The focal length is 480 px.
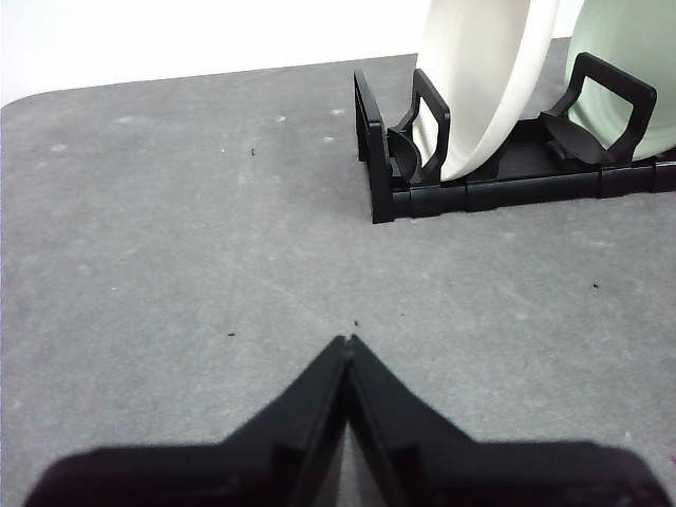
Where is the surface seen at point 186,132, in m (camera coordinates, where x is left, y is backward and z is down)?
(0.172, -0.520, -0.131)

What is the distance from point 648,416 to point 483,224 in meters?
0.17

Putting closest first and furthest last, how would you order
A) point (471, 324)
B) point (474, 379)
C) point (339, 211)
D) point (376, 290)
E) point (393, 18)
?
1. point (474, 379)
2. point (471, 324)
3. point (376, 290)
4. point (339, 211)
5. point (393, 18)

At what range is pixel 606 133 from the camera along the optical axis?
0.38 metres

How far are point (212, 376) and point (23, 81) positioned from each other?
0.63 meters

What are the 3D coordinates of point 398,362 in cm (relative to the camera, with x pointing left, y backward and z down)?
(-2.8, -25.5, 5.8)

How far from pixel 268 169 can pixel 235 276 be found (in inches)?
5.90

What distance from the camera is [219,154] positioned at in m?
0.47

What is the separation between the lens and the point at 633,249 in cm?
31.3

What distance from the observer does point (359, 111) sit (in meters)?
0.40

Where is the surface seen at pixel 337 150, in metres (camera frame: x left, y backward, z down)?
(0.008, -0.462, -0.100)

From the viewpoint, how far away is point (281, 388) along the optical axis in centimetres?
24.8

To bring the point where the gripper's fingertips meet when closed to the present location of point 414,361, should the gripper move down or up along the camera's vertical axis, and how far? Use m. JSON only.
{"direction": "down", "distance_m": 0.028}

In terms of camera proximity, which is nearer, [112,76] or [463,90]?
[463,90]

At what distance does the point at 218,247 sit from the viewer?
349 mm

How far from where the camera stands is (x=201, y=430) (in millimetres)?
232

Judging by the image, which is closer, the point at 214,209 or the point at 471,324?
the point at 471,324

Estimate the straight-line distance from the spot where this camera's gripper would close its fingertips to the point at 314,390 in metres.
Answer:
0.03

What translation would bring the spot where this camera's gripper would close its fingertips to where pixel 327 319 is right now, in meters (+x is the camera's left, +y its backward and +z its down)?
(0.012, -0.161, 0.009)

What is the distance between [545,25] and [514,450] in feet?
0.85

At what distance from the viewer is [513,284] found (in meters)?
0.30

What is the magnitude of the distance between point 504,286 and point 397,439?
0.770 feet

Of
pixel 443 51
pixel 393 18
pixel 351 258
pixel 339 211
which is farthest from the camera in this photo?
pixel 393 18

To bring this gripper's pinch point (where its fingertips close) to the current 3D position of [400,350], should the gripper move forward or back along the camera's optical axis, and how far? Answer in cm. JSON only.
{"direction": "forward", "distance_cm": 13.9}

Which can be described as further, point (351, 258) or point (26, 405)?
point (351, 258)

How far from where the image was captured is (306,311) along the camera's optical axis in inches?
11.45

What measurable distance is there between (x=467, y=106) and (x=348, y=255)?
0.15 meters
